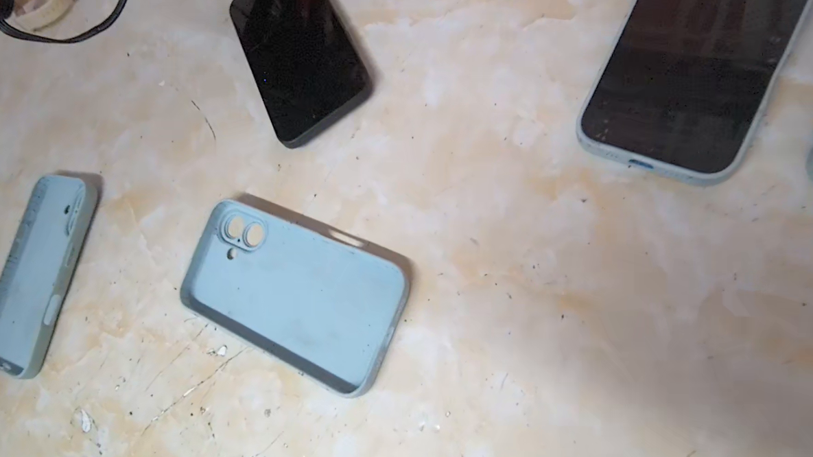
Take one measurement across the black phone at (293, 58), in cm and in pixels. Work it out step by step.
True size ≈ 7.6 cm
Opposite edges: (253, 76), (351, 33)
Apparent size = √((351 - 253)² + (76 - 33)²) = 107 px
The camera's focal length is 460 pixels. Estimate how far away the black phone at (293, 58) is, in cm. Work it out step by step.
Distance = focal length · true size / apparent size = 460 · 7.6 / 107 = 32.7 cm
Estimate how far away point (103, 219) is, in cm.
36.2
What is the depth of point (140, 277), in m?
0.333
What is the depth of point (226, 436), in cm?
27.6
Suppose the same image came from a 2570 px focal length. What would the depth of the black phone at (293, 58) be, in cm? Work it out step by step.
Distance = focal length · true size / apparent size = 2570 · 7.6 / 107 = 182.5 cm
